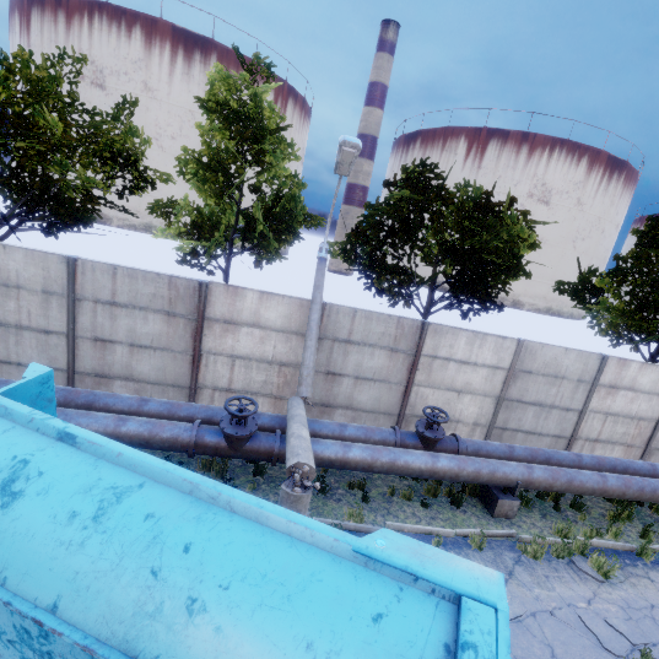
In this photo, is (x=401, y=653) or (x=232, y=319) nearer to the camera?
(x=401, y=653)

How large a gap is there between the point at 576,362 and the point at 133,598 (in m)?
12.3

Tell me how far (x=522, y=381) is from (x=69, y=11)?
81.2m

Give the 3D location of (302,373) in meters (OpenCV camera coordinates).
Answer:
(-0.62, 1.08, 9.31)

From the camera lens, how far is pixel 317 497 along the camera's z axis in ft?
27.1

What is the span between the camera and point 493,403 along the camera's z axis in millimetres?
11457

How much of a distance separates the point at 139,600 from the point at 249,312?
7521mm

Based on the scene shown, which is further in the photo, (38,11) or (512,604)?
(38,11)

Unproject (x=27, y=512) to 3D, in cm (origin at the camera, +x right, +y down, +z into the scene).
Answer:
(-269, 164, 350)

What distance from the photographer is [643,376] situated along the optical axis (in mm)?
11829

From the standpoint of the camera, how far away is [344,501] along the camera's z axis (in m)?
8.32

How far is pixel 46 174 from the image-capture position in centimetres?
1138

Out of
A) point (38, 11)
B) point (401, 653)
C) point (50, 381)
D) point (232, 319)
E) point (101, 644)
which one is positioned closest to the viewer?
point (401, 653)

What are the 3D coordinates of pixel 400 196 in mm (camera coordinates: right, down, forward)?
(2573, -4679, 14270)

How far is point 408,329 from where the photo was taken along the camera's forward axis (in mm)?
10644

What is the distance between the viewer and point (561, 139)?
232 ft

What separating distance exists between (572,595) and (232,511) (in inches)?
279

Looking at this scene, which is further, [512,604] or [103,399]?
[103,399]

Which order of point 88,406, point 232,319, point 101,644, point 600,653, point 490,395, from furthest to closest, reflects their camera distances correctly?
point 490,395 > point 232,319 > point 88,406 > point 600,653 > point 101,644

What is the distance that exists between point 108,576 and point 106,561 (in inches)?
4.8

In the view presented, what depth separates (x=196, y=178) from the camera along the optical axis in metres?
14.4

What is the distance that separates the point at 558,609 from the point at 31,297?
12.6 m

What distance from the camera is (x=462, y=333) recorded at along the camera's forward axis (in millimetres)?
10792
